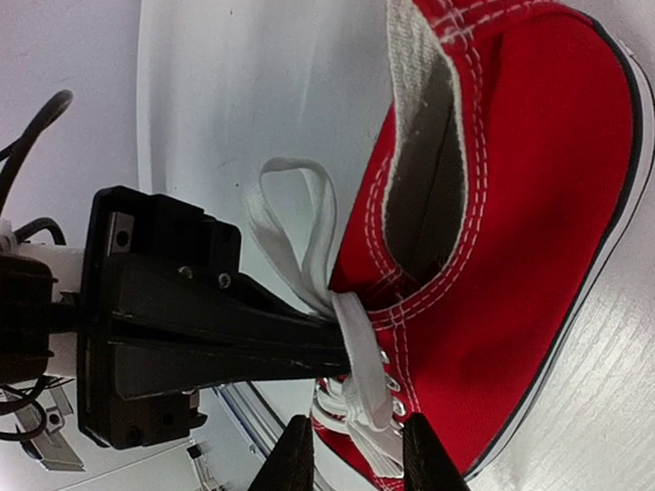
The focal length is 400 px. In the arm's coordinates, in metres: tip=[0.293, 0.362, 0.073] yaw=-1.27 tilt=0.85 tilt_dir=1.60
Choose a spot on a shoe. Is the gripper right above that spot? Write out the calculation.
Shoe: pixel (511, 161)
Where the gripper would land: (423, 389)
Offset right in the image ≈ 0.018 m
Offset up in the image ≈ 0.067 m
Image right, in the arm's axes = (cos(yaw), sin(yaw)) = (cos(-1.27), sin(-1.27)) = (0.296, -0.955)
Image up, in the arm's axes = (-sin(yaw), cos(yaw)) = (0.955, 0.296)
Move = offset right × image right + offset up × image up = 0.018 × (0.296, -0.955) + 0.067 × (0.955, 0.296) = (0.069, 0.003) m
Target = tip + move = (0.293, 0.362) + (0.069, 0.003) = (0.362, 0.365) m
Length of the move = √(0.069² + 0.003²) = 0.069 m
Lined up (within 0.02 m)? 0.069 ≥ 0.02, so no
